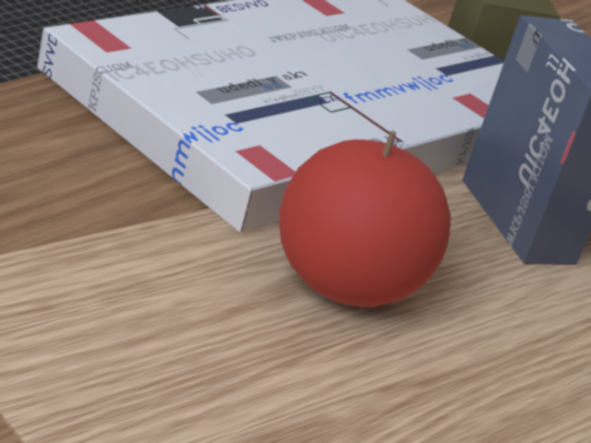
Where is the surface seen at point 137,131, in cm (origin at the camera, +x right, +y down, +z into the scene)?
(-6.9, -3.9, 59.3)

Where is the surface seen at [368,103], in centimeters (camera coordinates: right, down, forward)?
(3.4, -5.5, 64.0)

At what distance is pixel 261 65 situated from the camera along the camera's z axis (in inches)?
25.49

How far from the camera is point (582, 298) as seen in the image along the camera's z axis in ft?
1.91

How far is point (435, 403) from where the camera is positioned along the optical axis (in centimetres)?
49.5

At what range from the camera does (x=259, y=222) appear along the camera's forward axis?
565 mm

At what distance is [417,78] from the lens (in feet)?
2.22

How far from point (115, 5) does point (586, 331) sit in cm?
174.2

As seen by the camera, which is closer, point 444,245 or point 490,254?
point 444,245

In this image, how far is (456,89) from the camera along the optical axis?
67.8 centimetres

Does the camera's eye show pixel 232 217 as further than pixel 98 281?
Yes

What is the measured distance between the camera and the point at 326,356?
1.650 feet

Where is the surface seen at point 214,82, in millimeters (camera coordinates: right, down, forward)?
(-37, -63, 620)

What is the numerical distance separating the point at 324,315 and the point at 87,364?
10.2 centimetres

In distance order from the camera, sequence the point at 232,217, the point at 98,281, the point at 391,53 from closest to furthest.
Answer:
the point at 98,281 < the point at 232,217 < the point at 391,53

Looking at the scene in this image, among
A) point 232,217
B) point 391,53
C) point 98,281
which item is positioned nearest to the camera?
point 98,281

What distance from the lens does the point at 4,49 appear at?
1985 millimetres

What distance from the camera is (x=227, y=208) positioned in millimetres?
561

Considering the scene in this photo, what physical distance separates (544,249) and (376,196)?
123 millimetres

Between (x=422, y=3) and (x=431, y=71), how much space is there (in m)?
0.15

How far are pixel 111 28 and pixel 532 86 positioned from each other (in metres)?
0.20

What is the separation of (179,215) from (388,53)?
185mm
